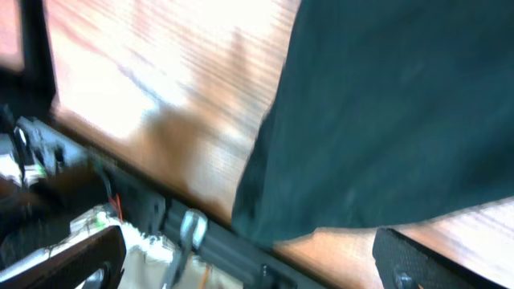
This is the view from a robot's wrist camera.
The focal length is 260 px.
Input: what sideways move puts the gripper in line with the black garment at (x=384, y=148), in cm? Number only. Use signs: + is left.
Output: -9.0
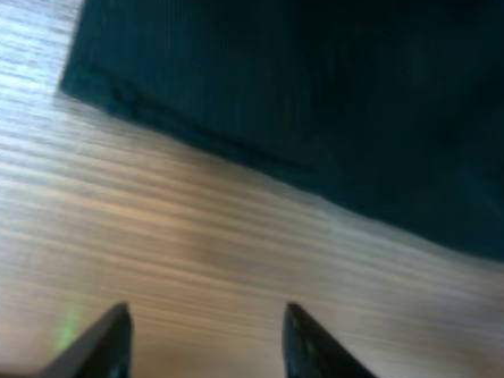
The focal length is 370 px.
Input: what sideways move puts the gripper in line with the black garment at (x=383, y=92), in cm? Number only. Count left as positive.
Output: -3.9
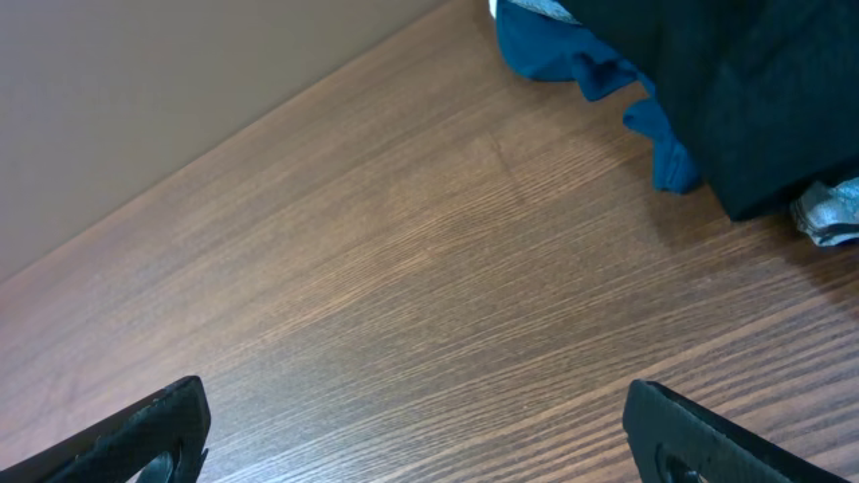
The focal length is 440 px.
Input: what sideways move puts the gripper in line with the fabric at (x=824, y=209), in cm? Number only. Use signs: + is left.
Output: -16.5
